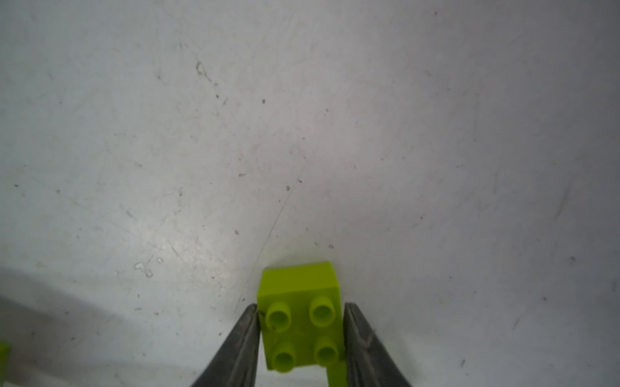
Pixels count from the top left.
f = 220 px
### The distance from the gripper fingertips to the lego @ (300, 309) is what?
approx 0.8 in

